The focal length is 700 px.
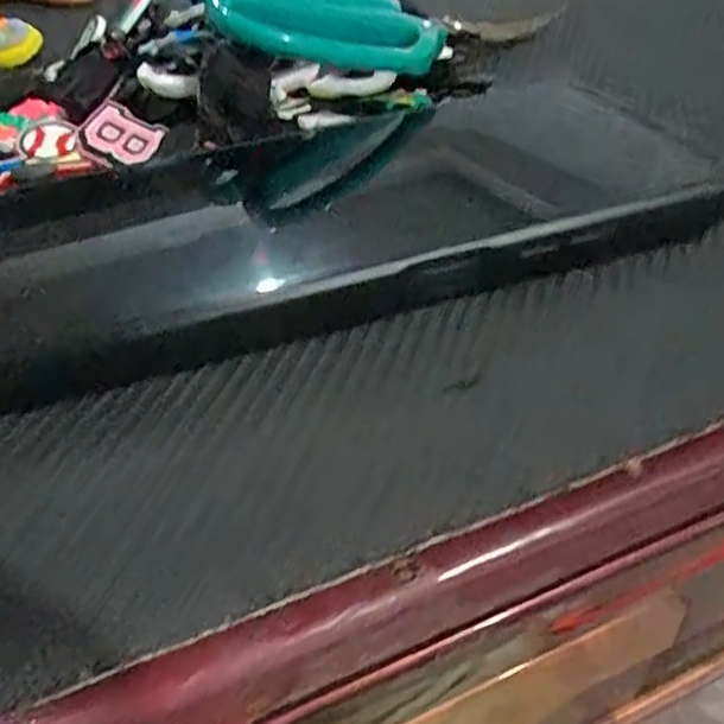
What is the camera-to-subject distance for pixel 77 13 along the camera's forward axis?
1.170 ft

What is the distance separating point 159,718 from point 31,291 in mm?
148

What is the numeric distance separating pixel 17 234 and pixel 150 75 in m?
0.060

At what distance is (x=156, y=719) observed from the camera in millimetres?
92

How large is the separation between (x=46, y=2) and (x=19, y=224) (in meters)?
0.228

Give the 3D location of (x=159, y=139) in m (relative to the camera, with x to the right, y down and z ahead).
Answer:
(-0.057, -0.063, 0.197)

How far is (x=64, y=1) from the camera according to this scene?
0.365 m

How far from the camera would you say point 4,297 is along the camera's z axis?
204mm

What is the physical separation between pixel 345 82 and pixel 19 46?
0.529 ft

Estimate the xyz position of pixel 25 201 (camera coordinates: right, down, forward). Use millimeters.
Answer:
(-94, -45, 196)

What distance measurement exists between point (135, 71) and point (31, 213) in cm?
5.1

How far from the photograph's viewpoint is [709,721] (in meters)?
0.802

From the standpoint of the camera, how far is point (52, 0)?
0.363 meters

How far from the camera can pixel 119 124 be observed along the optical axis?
0.198m

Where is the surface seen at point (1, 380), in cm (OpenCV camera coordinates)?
(-10.6, 0.5, 20.6)

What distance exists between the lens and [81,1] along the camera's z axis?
0.370 meters

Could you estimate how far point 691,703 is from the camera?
2.698 ft

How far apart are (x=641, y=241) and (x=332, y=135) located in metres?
0.089
